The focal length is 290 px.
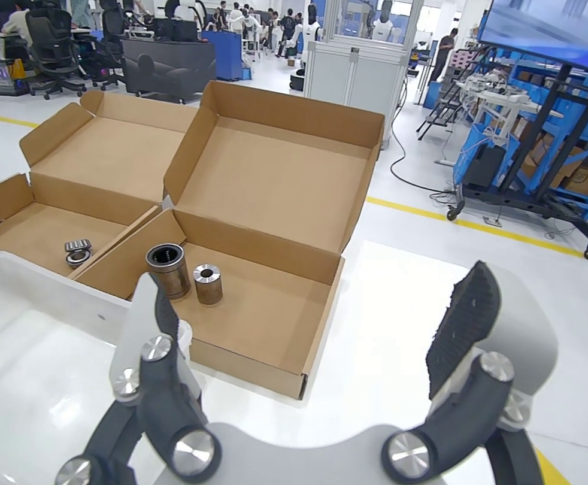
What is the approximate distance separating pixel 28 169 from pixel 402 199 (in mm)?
2415

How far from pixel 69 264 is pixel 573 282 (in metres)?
2.156

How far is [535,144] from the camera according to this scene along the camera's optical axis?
1760mm

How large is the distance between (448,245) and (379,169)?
100.9 centimetres

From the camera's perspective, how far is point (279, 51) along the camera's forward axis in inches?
205.82

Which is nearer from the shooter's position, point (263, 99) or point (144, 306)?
point (144, 306)

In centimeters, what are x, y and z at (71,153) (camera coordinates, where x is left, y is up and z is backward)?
(46.1, 18.4, -61.1)

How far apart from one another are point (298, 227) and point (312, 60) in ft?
8.714

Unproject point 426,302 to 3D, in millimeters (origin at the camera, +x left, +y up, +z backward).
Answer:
(-225, -102, -469)

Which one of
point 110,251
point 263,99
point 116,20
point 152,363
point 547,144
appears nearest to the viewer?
point 152,363

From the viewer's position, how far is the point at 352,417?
32.3cm

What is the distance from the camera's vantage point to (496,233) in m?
1.757

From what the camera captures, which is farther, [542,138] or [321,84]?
[321,84]

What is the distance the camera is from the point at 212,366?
0.358 m

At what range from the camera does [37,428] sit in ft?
0.976

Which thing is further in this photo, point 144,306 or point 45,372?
point 45,372

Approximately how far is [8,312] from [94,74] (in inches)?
158.15

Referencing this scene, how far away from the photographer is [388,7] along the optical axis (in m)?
2.418

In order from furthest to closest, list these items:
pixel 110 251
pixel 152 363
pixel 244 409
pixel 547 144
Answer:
pixel 547 144
pixel 110 251
pixel 244 409
pixel 152 363

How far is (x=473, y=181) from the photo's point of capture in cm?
189.2

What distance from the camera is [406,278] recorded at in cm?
51.2

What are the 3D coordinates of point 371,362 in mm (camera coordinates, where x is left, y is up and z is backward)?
(-105, -165, -379)

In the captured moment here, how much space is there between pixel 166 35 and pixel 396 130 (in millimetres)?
2590
